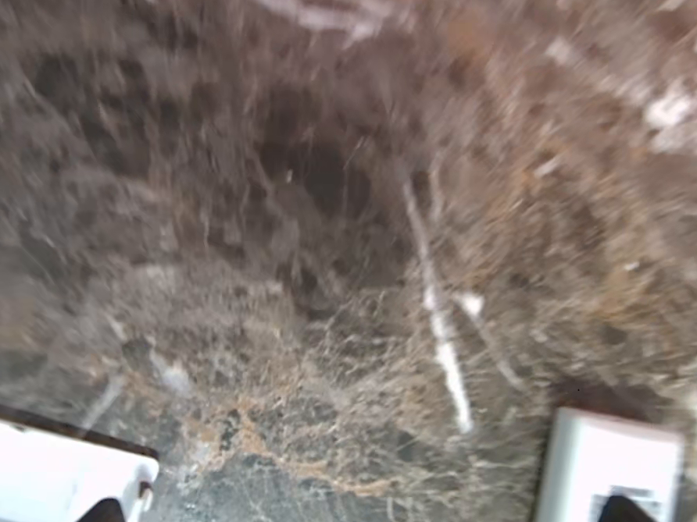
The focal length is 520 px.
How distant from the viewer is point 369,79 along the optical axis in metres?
0.170

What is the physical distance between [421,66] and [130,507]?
156 millimetres

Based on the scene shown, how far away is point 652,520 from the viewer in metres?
0.084

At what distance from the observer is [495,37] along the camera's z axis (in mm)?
183

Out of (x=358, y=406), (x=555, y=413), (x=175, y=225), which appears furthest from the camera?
(x=555, y=413)

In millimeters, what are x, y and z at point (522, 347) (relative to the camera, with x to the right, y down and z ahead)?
(64, 29, 193)

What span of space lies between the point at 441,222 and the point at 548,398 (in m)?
0.076

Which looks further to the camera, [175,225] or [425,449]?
[425,449]

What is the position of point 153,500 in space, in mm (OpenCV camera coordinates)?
(-57, 65, 159)

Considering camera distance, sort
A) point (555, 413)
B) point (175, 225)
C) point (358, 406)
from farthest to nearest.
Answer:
point (555, 413) → point (358, 406) → point (175, 225)

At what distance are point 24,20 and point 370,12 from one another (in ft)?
0.330

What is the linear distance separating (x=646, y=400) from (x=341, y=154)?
0.154 metres

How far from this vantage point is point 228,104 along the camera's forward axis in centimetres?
15.8

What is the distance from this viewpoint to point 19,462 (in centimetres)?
14.7

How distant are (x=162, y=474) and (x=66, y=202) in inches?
3.09

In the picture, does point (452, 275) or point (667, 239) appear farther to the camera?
point (667, 239)

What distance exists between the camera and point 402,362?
0.180m

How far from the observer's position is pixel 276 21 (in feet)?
0.525

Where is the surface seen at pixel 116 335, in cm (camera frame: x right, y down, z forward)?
(-6.6, 1.9, 15.3)

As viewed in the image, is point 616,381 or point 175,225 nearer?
point 175,225

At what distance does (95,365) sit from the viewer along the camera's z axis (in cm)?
15.2

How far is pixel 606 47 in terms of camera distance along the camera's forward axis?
19.7 centimetres

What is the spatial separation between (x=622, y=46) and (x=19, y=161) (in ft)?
0.693
